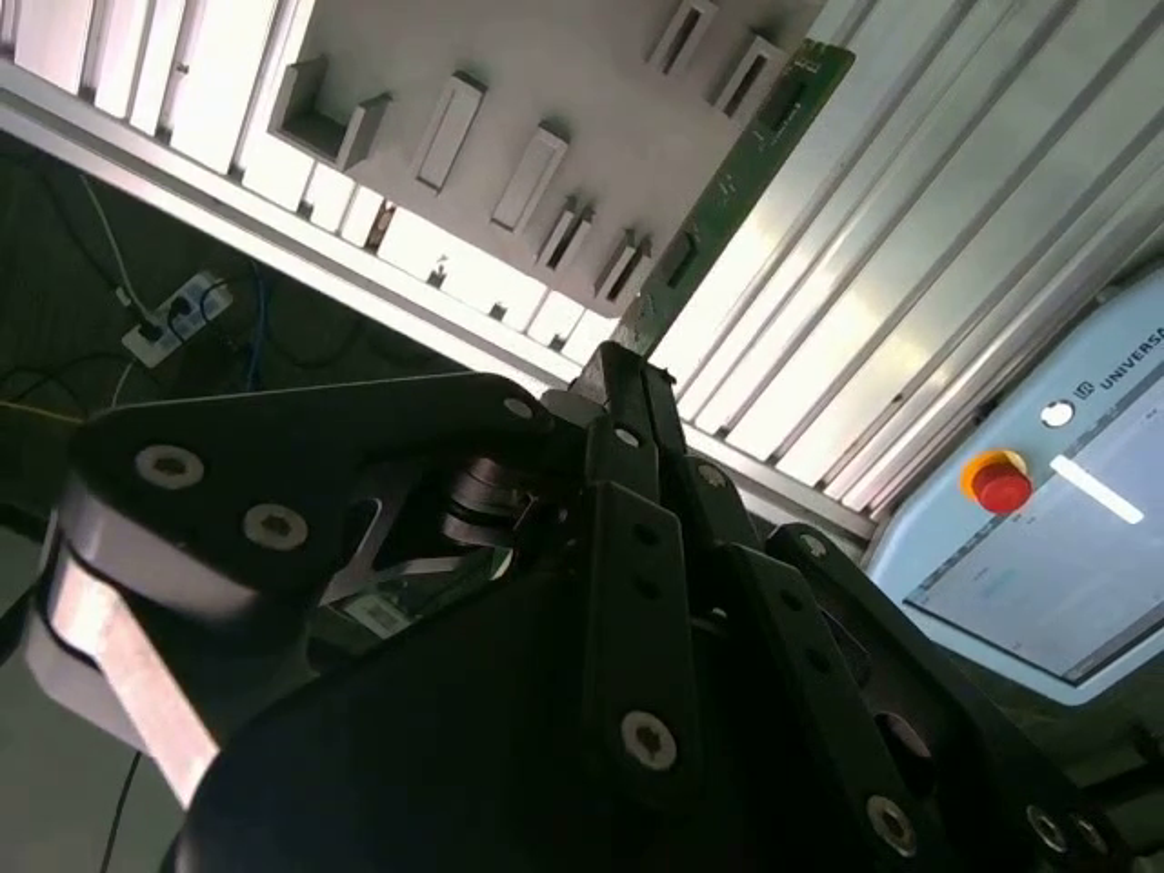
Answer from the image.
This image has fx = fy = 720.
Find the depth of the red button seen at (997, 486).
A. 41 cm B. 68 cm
A
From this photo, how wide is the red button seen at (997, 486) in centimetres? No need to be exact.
3 cm.
